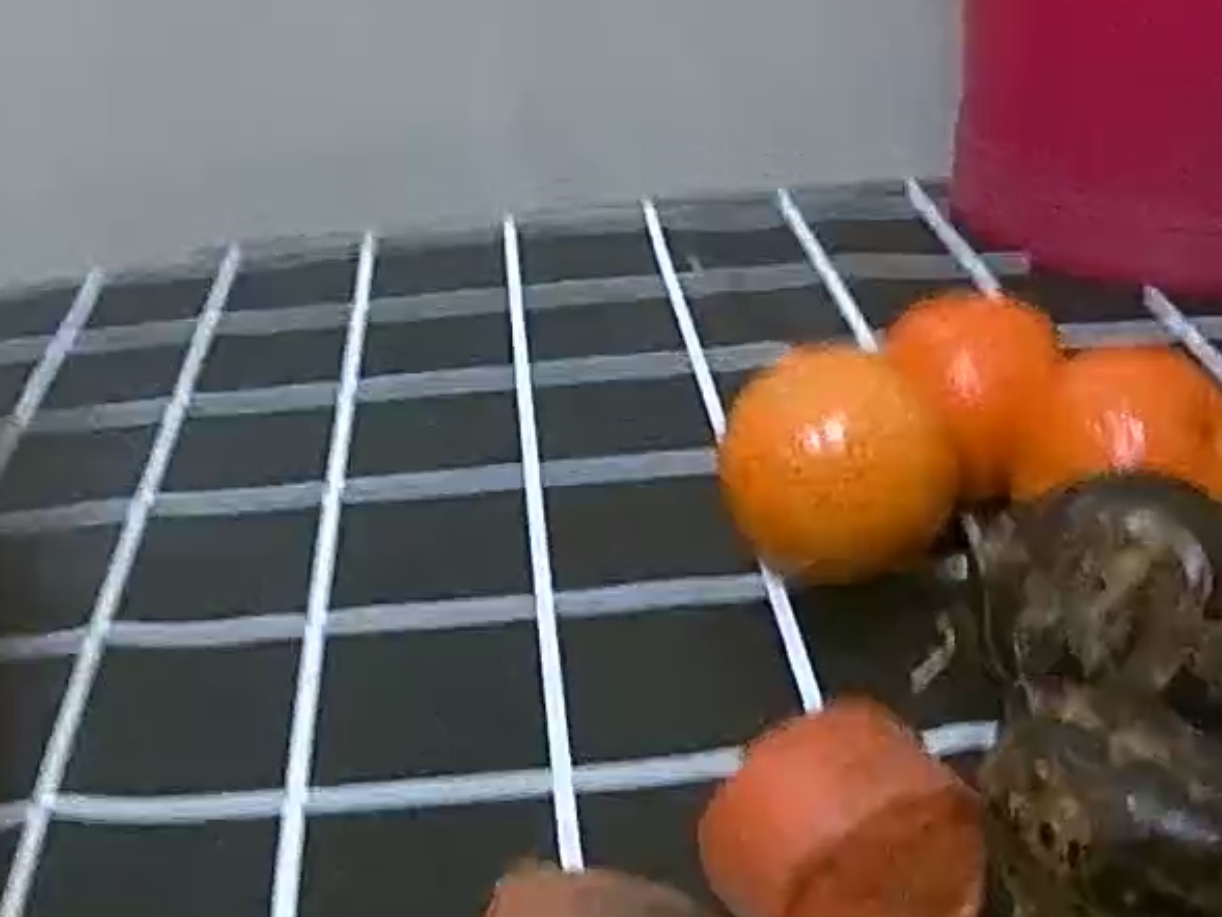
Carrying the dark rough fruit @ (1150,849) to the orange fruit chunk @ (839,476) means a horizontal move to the left in the frame.
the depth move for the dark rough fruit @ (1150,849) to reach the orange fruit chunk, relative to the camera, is farther
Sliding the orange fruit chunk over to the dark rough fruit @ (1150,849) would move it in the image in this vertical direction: down.
